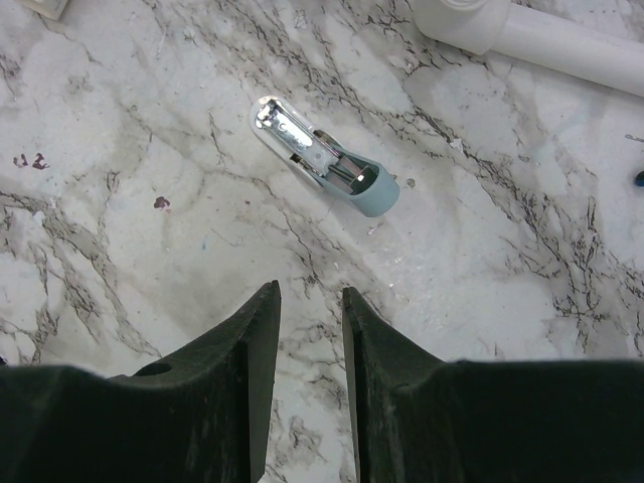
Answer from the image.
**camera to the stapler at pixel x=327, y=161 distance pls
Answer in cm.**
22.6 cm.

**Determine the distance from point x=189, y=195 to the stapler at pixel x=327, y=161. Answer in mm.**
89 mm.

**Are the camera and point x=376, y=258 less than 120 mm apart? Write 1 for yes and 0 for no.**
0

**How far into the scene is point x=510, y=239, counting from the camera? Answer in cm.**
24.9 cm.

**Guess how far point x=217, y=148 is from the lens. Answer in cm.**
24.3 cm.

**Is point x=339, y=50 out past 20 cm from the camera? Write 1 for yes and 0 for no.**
1

